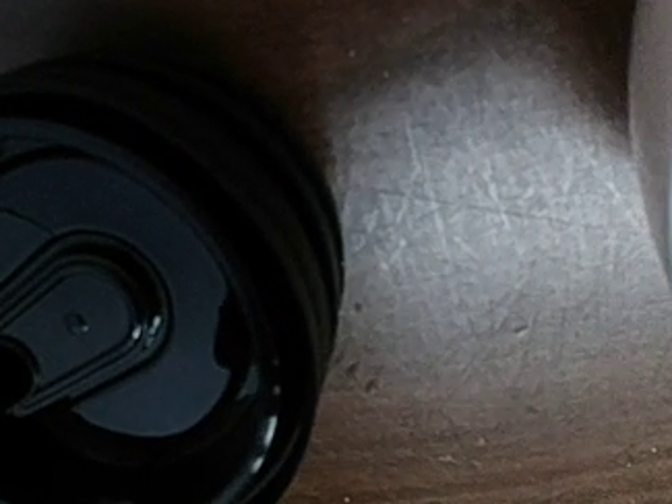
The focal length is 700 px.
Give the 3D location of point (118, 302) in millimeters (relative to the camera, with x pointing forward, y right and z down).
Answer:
(116, -37, 9)

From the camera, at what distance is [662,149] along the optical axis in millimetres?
83

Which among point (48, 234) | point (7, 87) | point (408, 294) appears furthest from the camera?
point (408, 294)

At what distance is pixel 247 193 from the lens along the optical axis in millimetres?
101

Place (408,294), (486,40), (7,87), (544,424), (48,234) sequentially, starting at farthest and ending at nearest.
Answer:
(544,424) → (408,294) → (486,40) → (48,234) → (7,87)

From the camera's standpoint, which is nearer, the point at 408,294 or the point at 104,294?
the point at 104,294

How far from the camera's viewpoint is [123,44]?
0.136 metres

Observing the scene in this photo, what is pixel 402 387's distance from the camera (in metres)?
0.183

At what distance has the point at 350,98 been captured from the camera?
14.2 centimetres

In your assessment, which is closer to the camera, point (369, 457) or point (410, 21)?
point (410, 21)

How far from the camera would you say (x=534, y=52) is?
0.136 m

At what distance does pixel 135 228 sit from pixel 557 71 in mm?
91

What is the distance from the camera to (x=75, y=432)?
131 millimetres

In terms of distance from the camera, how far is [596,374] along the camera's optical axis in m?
0.181

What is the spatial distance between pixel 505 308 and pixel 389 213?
0.131 ft

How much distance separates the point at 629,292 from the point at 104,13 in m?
0.141

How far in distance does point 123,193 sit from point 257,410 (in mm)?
41

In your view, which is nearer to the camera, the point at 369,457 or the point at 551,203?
the point at 551,203

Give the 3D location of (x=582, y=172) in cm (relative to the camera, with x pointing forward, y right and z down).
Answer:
(15.0, 5.6, -1.7)

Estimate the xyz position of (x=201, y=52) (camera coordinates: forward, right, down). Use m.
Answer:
(0.137, -0.028, -0.041)

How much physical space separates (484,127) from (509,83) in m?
0.011

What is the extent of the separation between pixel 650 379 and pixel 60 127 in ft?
0.545

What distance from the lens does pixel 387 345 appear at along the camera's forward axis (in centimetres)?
17.6
